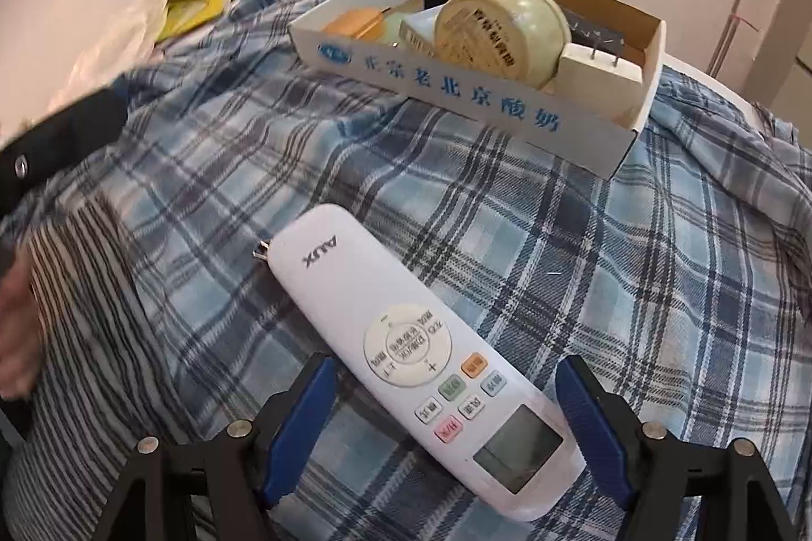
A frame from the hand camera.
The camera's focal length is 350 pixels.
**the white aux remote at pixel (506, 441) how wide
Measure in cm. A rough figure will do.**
Approximately 4 cm

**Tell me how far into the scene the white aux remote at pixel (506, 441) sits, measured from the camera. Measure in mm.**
Approximately 98 mm

